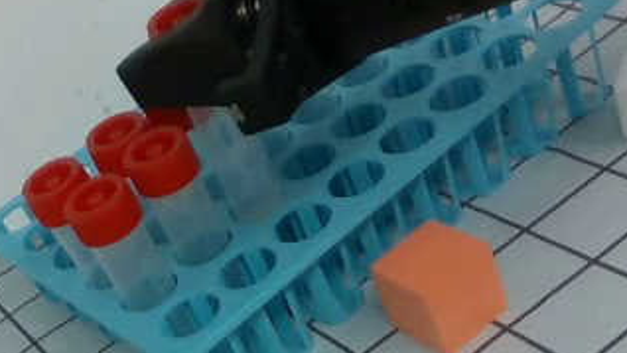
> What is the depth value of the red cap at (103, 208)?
48.1 centimetres, roughly.
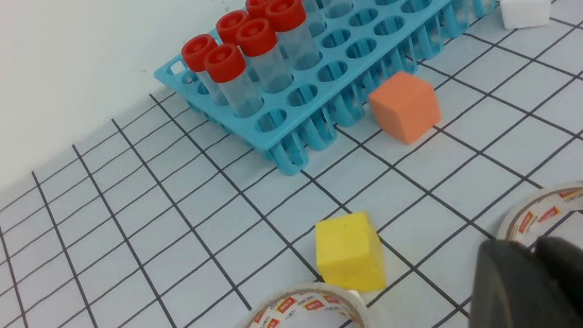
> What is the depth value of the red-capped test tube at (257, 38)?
49.2 centimetres, roughly.
